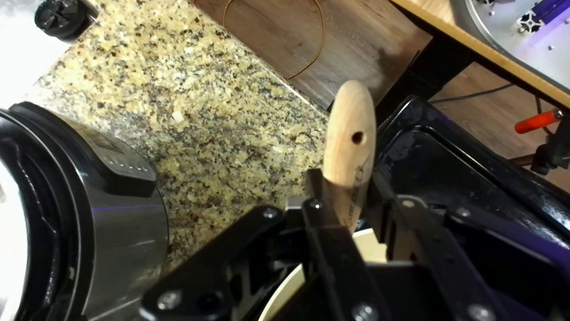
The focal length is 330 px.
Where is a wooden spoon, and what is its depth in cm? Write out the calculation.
Position in the image: (344, 154)
Edges: (324, 152), (374, 158)
Size in the image = √((374 - 324)² + (158 - 152)²) = 50 px
Real size ≈ 2.3 cm
Distance from the camera = focal length × real size / size in the image = 330 × 2.3 / 50 = 15.2 cm
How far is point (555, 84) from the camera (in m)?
0.388
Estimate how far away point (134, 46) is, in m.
0.444
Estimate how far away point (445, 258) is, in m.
0.089
